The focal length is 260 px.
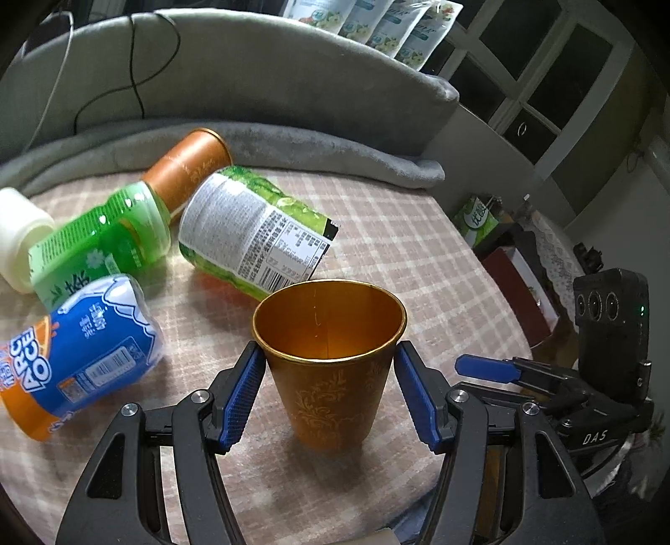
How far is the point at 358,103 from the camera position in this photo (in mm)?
316

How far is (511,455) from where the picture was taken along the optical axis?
0.05m

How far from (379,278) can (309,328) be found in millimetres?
140

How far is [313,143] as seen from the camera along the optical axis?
31.0cm

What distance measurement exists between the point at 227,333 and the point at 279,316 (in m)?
0.07

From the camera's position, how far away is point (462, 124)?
1.321 feet

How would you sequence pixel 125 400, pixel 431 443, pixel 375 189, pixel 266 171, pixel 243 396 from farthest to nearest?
pixel 375 189 > pixel 266 171 > pixel 125 400 > pixel 243 396 > pixel 431 443

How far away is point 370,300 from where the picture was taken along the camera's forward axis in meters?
0.14

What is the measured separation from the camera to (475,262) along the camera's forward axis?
14.56 inches

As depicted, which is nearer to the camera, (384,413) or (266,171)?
(384,413)

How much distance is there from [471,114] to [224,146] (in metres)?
0.48

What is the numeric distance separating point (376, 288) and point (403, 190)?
0.34 m

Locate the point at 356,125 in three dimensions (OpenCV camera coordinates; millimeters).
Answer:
(43, -239, 351)

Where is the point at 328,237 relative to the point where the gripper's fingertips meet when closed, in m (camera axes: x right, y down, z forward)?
(0.000, -0.061, 0.030)

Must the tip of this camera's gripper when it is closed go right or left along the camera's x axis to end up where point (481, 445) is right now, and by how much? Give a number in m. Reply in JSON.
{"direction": "right", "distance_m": 0.042}

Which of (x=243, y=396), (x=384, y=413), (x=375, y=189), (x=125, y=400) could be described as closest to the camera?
(x=243, y=396)

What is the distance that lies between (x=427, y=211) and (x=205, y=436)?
432mm

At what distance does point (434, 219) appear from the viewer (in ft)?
1.31

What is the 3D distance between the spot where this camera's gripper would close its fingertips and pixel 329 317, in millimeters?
24

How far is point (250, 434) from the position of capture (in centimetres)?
14.1

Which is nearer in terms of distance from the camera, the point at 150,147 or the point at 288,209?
the point at 288,209

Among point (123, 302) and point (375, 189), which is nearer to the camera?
point (123, 302)

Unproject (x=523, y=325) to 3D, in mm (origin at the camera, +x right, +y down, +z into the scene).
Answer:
(548, 130, 567)

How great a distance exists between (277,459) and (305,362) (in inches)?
4.09

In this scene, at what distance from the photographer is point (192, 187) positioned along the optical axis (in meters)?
0.19

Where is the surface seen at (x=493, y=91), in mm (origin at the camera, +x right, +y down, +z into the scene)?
(1088, -1245, 1097)

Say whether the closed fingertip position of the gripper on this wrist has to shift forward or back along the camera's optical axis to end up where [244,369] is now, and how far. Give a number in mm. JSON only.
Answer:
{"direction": "back", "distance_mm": 37}
